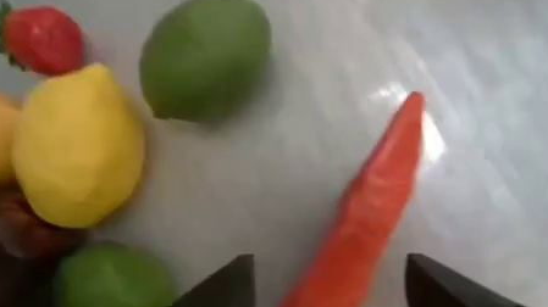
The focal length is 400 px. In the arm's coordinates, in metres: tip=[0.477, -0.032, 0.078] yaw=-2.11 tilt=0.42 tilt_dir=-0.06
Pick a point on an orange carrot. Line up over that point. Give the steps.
Orange carrot: pixel (346, 271)
Going straight down, the gripper lands at: (343, 254)
Error right in the image: about 0.001 m
Error up in the image: about -0.006 m
Image right, in the arm's axes = (cos(yaw), sin(yaw)) = (cos(-2.11), sin(-2.11)) = (-0.513, -0.858)
Image up, in the arm's axes = (-sin(yaw), cos(yaw)) = (0.858, -0.513)
Move = error right * image right + error up * image up = 0.001 * (-0.513, -0.858) + (-0.006) * (0.858, -0.513) = (-0.006, 0.002) m
New position = tip + move = (0.477, -0.032) + (-0.006, 0.002) = (0.471, -0.030) m
Distance to move = sqrt((-0.006)^2 + 0.002^2) = 0.006 m
Already lined up (within 0.02 m)? 0.006 < 0.02, so yes
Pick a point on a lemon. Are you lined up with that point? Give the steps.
Lemon: pixel (77, 143)
Going straight down, the gripper lands at: (343, 254)
Error right in the image: about -0.104 m
Error up in the image: about 0.043 m
Image right, in the arm's axes = (cos(yaw), sin(yaw)) = (cos(-2.11), sin(-2.11)) = (-0.513, -0.858)
Image up, in the arm's axes = (-sin(yaw), cos(yaw)) = (0.858, -0.513)
Move = error right * image right + error up * image up = -0.104 * (-0.513, -0.858) + 0.043 * (0.858, -0.513) = (0.090, 0.067) m
New position = tip + move = (0.477, -0.032) + (0.090, 0.067) = (0.567, 0.035) m
Distance to move = sqrt(0.090^2 + 0.067^2) = 0.112 m
Lined up (within 0.02 m)? 0.112 >= 0.02, so no
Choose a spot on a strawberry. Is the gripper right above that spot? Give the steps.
Strawberry: pixel (42, 37)
Going straight down, the gripper lands at: (343, 254)
Error right in the image: about -0.133 m
Error up in the image: about 0.094 m
Image right, in the arm's axes = (cos(yaw), sin(yaw)) = (cos(-2.11), sin(-2.11)) = (-0.513, -0.858)
Image up, in the arm's axes = (-sin(yaw), cos(yaw)) = (0.858, -0.513)
Move = error right * image right + error up * image up = -0.133 * (-0.513, -0.858) + 0.094 * (0.858, -0.513) = (0.149, 0.066) m
New position = tip + move = (0.477, -0.032) + (0.149, 0.066) = (0.626, 0.034) m
Distance to move = sqrt(0.149^2 + 0.066^2) = 0.163 m
Lined up (within 0.02 m)? 0.163 >= 0.02, so no
